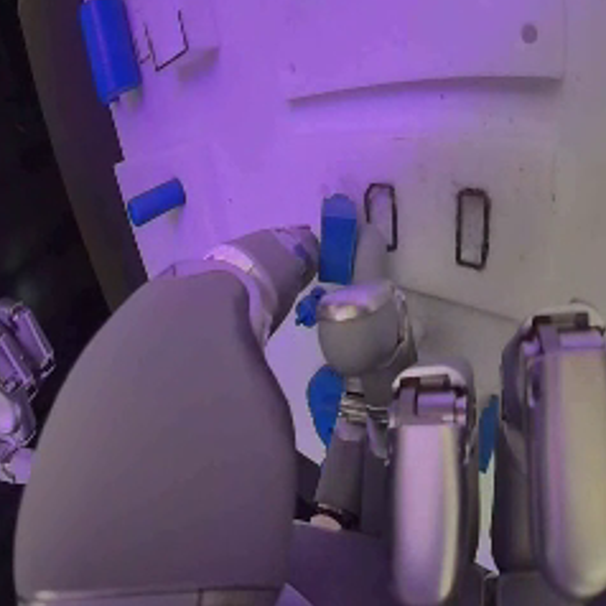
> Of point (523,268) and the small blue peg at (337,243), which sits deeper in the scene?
Between point (523,268) and the small blue peg at (337,243), the greater distance from the camera belongs to the small blue peg at (337,243).
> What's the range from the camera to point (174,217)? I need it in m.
The z-distance from the camera to point (174,217) is 0.240 meters.
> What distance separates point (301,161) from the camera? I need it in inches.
The distance between the lens and point (301,161) is 6.0 inches.
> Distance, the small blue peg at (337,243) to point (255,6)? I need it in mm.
From the small blue peg at (337,243) to point (255,6) it is 98 millimeters.
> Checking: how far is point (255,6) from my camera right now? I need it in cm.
The camera sees point (255,6) at a depth of 13.8 centimeters.
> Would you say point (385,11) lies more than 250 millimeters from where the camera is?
No
